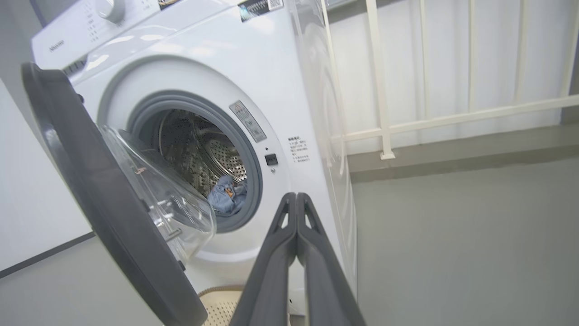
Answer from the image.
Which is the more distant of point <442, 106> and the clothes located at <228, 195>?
point <442, 106>

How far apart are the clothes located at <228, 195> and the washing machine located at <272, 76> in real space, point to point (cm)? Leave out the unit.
31.7

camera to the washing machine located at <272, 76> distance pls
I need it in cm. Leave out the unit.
33.0

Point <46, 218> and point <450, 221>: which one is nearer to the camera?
point <450, 221>

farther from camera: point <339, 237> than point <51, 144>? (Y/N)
Y

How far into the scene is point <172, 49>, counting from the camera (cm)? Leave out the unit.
35.5

